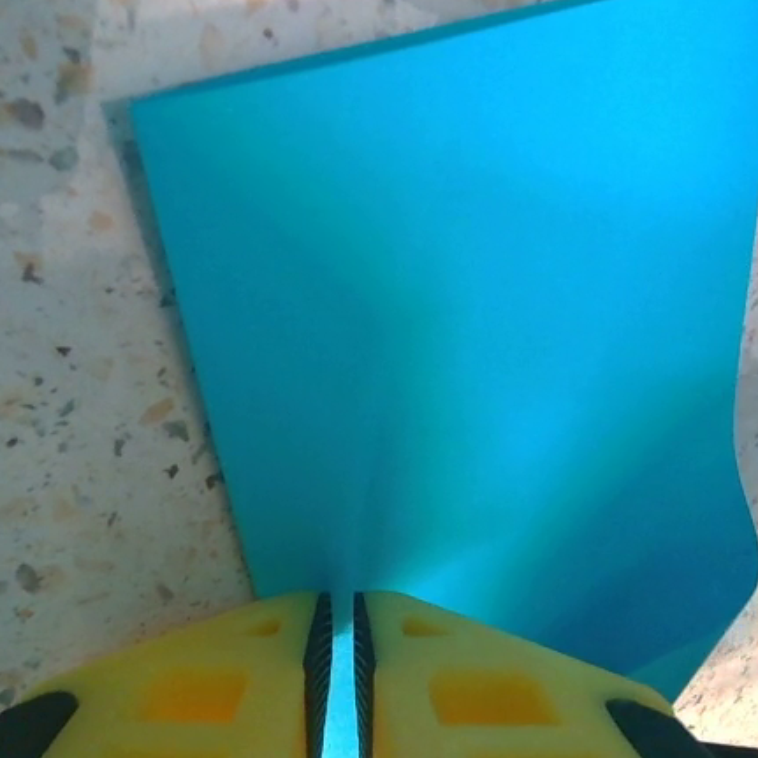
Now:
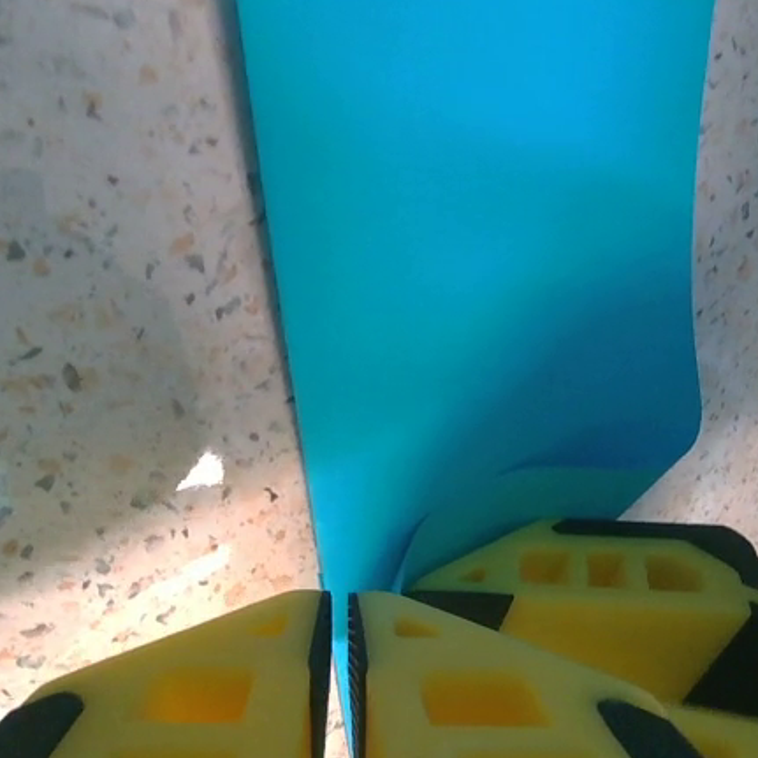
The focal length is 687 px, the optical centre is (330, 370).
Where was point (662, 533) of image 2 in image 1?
moved
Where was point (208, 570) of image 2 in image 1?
out of view
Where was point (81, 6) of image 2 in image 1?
[6, 150]
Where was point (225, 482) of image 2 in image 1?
hidden
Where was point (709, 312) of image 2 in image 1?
out of view
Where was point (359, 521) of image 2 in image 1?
hidden
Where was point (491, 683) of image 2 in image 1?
on the gripper
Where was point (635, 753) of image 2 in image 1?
on the gripper
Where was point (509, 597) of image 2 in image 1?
out of view
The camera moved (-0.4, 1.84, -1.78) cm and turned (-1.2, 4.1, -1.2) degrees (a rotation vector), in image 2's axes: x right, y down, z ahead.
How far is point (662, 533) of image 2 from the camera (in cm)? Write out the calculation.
Same point in image 1: it moved, so can't triangulate
Depth ≈ 14.0 cm
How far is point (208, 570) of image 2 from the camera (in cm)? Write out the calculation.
Same point in image 1: out of view, so can't triangulate
Depth ≈ 11.0 cm
